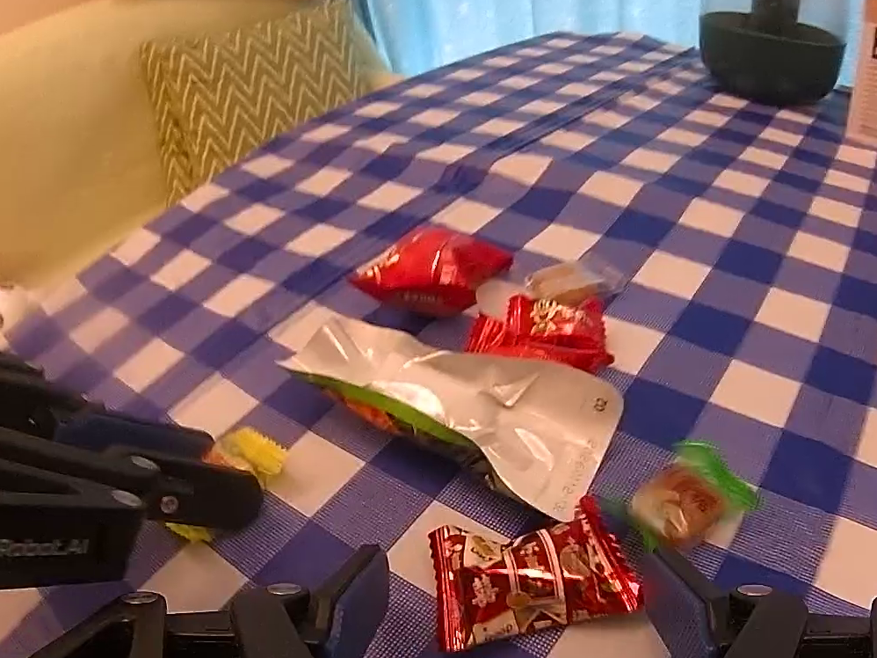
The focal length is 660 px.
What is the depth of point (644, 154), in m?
0.376
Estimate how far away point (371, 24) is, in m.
1.245
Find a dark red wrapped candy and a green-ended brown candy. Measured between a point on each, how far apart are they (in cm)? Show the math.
Dark red wrapped candy: at (529, 586), depth ≈ 16.1 cm
Green-ended brown candy: at (683, 502), depth ≈ 18.0 cm
Difference in the image plane ≈ 4.7 cm
Depth difference = 18.0 − 16.1 = 1.9 cm
Total distance = √(difference in the image plane² + depth difference²) = √(4.7² + 1.9²) = 5.1 cm
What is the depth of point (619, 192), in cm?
33.4
